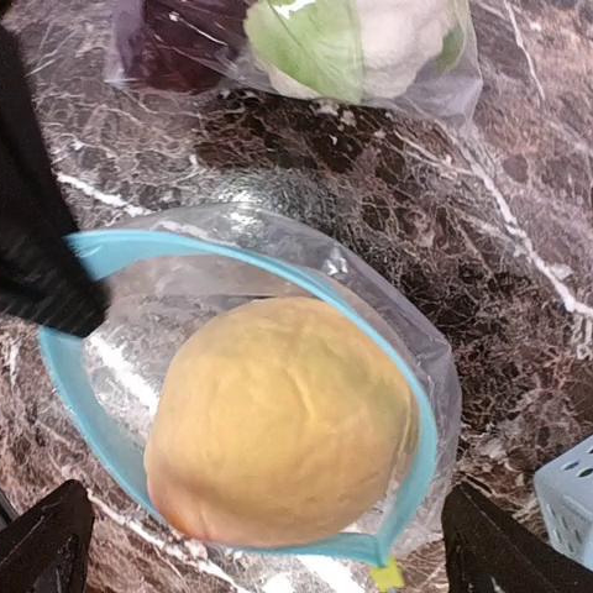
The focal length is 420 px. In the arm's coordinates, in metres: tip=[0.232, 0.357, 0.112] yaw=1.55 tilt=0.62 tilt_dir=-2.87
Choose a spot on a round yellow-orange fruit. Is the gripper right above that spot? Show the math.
Round yellow-orange fruit: at (278, 420)
Where the gripper would land: (268, 512)
Offset right in the picture ≈ 0.004 m
Offset up in the picture ≈ 0.024 m
Picture right, in the arm's axes = (cos(yaw), sin(yaw)) = (cos(1.55), sin(1.55)) = (0.021, 1.000)
Picture up, in the arm's axes = (-sin(yaw), cos(yaw)) = (-1.000, 0.021)
Move = offset right * picture right + offset up * picture up = 0.004 * (0.021, 1.000) + 0.024 * (-1.000, 0.021) = (-0.024, 0.005) m
New position = tip + move = (0.232, 0.357) + (-0.024, 0.005) = (0.208, 0.362) m
Length of the move = sqrt((-0.024)^2 + 0.005^2) = 0.025 m
Lined up (within 0.02 m)? 0.025 >= 0.02, so no
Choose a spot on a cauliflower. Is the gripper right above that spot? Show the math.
Cauliflower: at (376, 36)
Where the gripper would land: (268, 512)
Offset right in the picture ≈ 0.038 m
Offset up in the picture ≈ 0.160 m
Picture right, in the arm's axes = (cos(yaw), sin(yaw)) = (cos(1.55), sin(1.55)) = (0.021, 1.000)
Picture up, in the arm's axes = (-sin(yaw), cos(yaw)) = (-1.000, 0.021)
Move = offset right * picture right + offset up * picture up = 0.038 * (0.021, 1.000) + 0.160 * (-1.000, 0.021) = (-0.159, 0.041) m
New position = tip + move = (0.232, 0.357) + (-0.159, 0.041) = (0.073, 0.398) m
Length of the move = sqrt((-0.159)^2 + 0.041^2) = 0.164 m
Lined up (within 0.02 m)? 0.164 >= 0.02, so no
